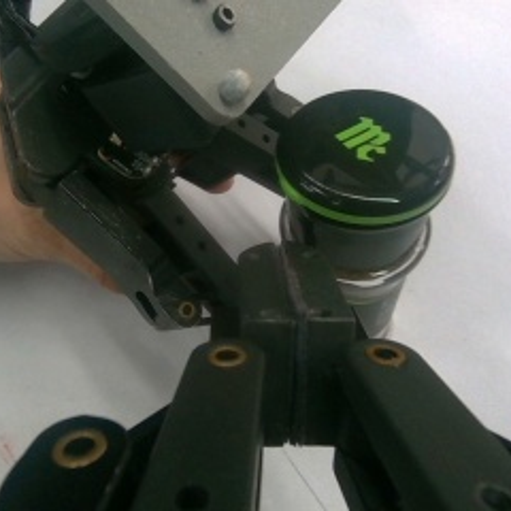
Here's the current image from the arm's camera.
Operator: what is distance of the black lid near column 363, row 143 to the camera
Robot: Roughly 10.6 centimetres
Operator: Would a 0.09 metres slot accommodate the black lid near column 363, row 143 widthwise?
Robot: Yes
